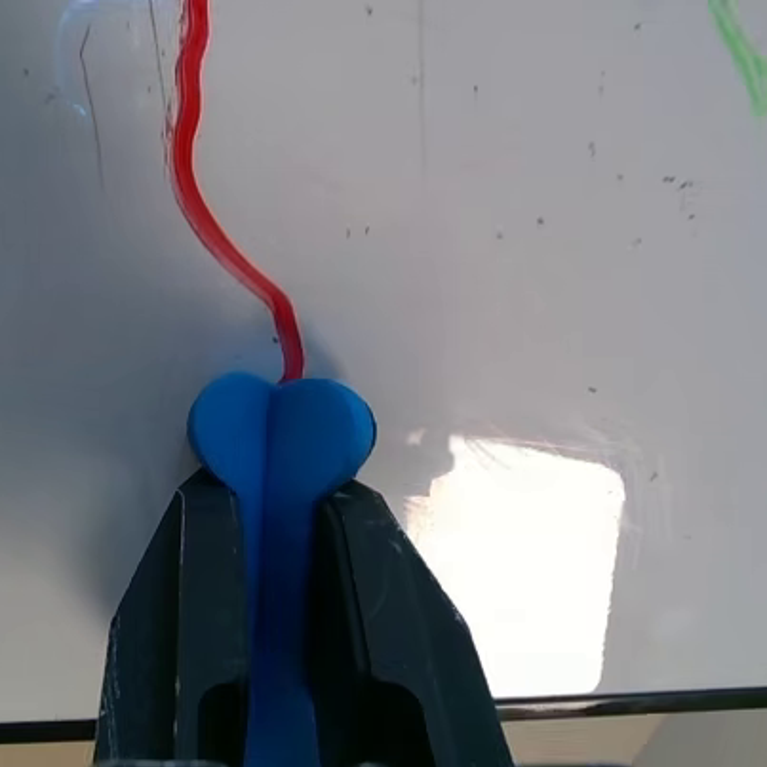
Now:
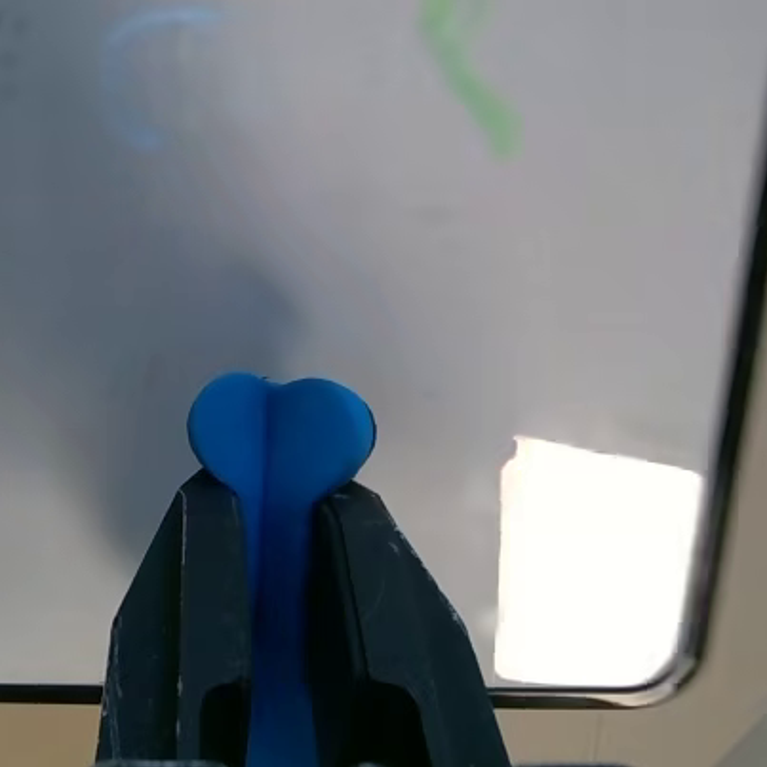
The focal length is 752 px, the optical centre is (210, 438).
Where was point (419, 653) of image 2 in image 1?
on the gripper
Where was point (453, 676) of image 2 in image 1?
on the gripper
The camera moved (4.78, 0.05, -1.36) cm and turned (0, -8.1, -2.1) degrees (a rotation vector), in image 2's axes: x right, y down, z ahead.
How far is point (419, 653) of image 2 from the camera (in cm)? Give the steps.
Same point in image 1: it moves with the camera, so can't triangulate
Depth by eye: about 8.1 cm
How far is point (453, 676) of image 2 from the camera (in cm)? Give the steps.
Same point in image 1: it moves with the camera, so can't triangulate
Depth by eye: about 7.9 cm
